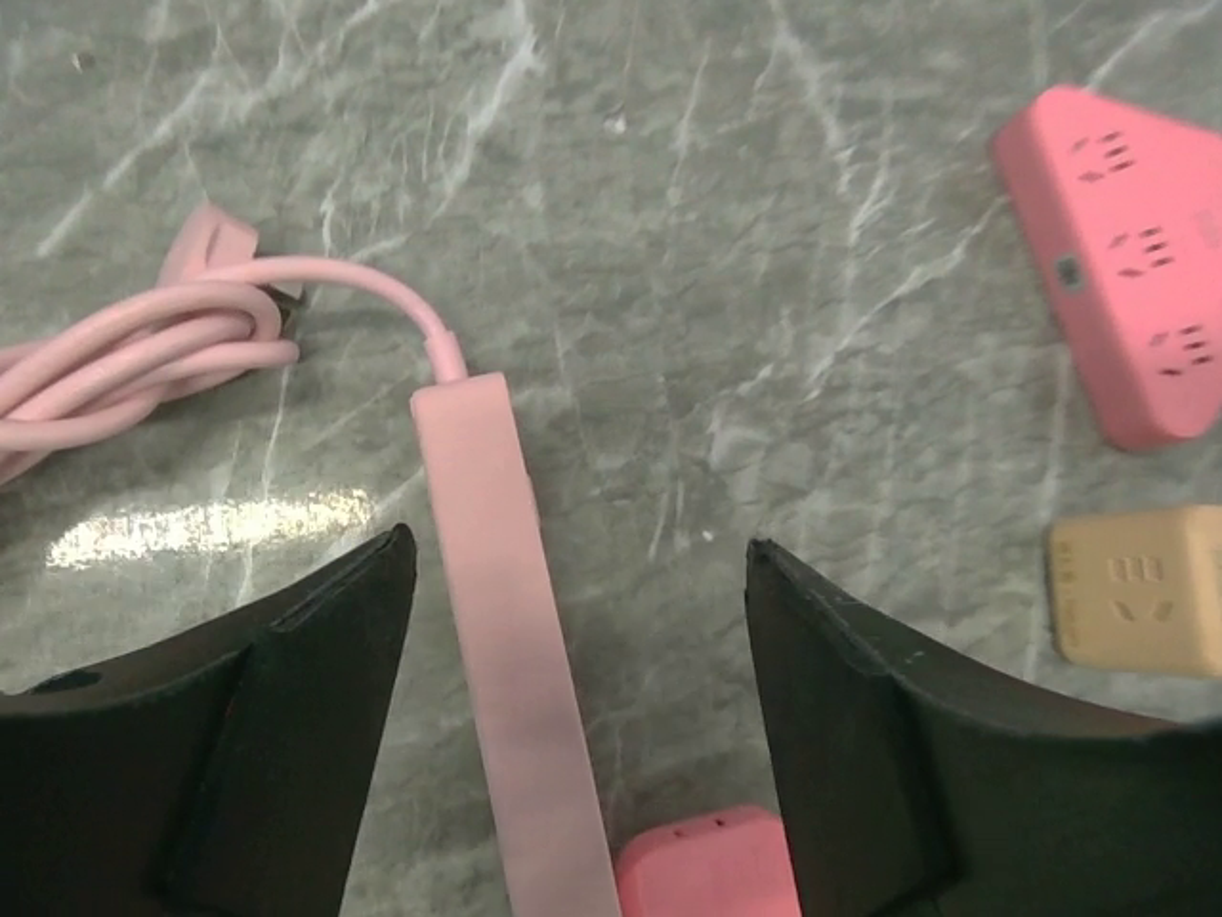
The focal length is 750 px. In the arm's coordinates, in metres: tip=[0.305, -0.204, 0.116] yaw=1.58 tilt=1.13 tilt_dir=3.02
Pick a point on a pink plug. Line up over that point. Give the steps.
Pink plug: at (718, 864)
Where the gripper would land: (529, 573)
Gap right in the picture: about 0.057 m
Gap up in the picture: about -0.079 m
Picture right, in the arm's axes = (cos(yaw), sin(yaw)) = (cos(1.58), sin(1.58)) = (-0.009, 1.000)
Picture up, in the arm's axes = (-sin(yaw), cos(yaw)) = (-1.000, -0.009)
Move = gap right * picture right + gap up * picture up = 0.057 * (-0.009, 1.000) + (-0.079) * (-1.000, -0.009) = (0.078, 0.058) m
Goal = tip + move = (0.305, -0.204) + (0.078, 0.058) = (0.383, -0.146) m
Length of the move = sqrt(0.078^2 + 0.058^2) = 0.097 m
Lined up to begin with (within 0.02 m)? 0.097 >= 0.02, so no
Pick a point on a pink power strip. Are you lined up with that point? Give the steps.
Pink power strip: at (1114, 182)
Where the gripper would land: (529, 573)
Gap right in the picture: about 0.228 m
Gap up in the picture: about 0.163 m
Picture right, in the arm's axes = (cos(yaw), sin(yaw)) = (cos(1.58), sin(1.58)) = (-0.009, 1.000)
Picture up, in the arm's axes = (-sin(yaw), cos(yaw)) = (-1.000, -0.009)
Move = gap right * picture right + gap up * picture up = 0.228 * (-0.009, 1.000) + 0.163 * (-1.000, -0.009) = (-0.165, 0.227) m
Goal = tip + move = (0.305, -0.204) + (-0.165, 0.227) = (0.140, 0.023) m
Length of the move = sqrt((-0.165)^2 + 0.227^2) = 0.281 m
Lined up (within 0.02 m)? 0.281 >= 0.02, so no
